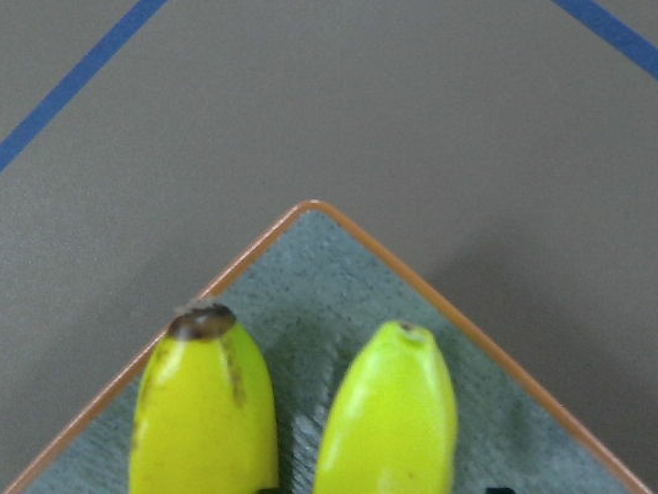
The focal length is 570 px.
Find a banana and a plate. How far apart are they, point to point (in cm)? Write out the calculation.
Banana: at (204, 426), depth ≈ 13.4 cm
Plate: at (316, 284), depth ≈ 16.7 cm
Gap across the image ≈ 3.8 cm
Depth gap = 16.7 − 13.4 = 3.3 cm
Straight-line distance = √(gap across the image² + depth gap²) = √(3.8² + 3.3²) = 5.0 cm
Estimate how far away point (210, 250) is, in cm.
23.5
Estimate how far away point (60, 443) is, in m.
0.171
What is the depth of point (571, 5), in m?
0.230
